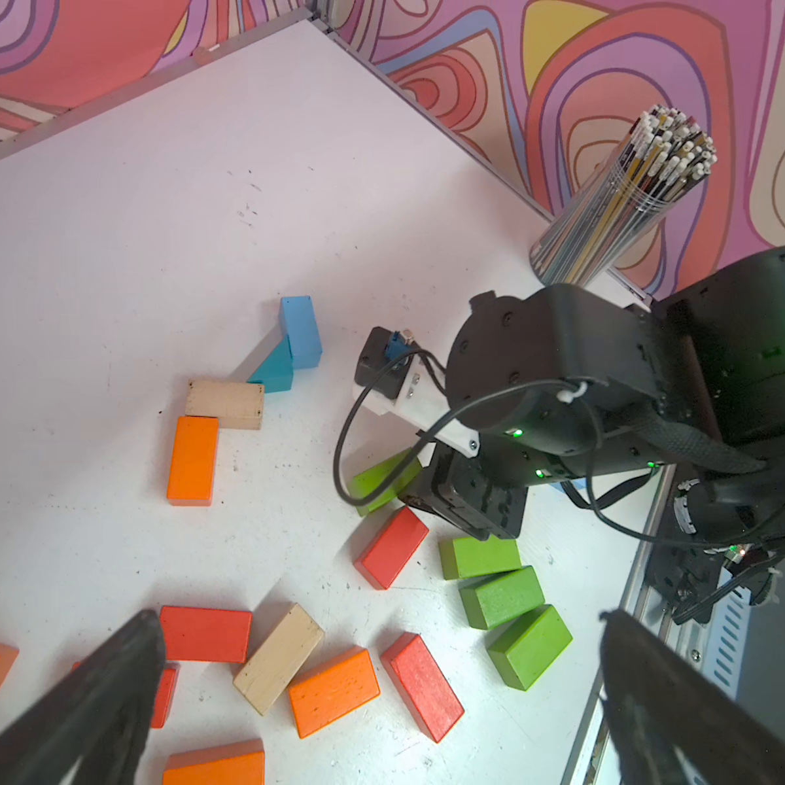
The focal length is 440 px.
Would the hand remain short of the orange brick @ (191, 460) following a 9.9 cm forward move along its axis? Return JSON. -> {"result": true}
How big is the sideways gap from the hand to the orange brick @ (191, 460), and which way, in centimeters? Return JSON. Use signs: + is right. -> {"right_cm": -13.7}
Is the blue brick @ (300, 332) left or right of the gripper, and by how much, in centimeters? Return JSON. Count right as positive. -> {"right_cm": -6.8}
Compared with the jaws, is the plain brick @ (225, 405) on the left or the right? Return JSON. -> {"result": "left"}
Is the tool tip left of the teal wedge @ (273, 369)? Return JSON. -> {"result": false}
how far ahead along the gripper direction is the blue brick @ (300, 332)
Report lengths in centimeters. Return JSON. -> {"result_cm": 31.1}
From the tips of the fingers, how far forward along the approach axis is the plain brick @ (225, 405), in centimeters? Return JSON. -> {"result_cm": 24.5}
